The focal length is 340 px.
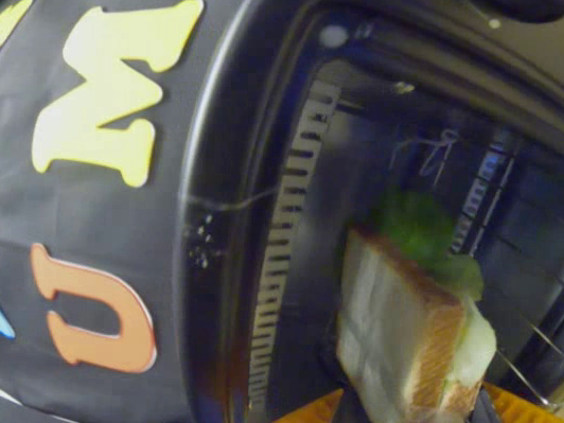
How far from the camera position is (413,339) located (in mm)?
91

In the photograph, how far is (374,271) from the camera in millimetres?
131

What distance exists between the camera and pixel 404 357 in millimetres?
95

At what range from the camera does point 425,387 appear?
89 millimetres

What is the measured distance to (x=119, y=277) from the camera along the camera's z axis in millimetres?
237
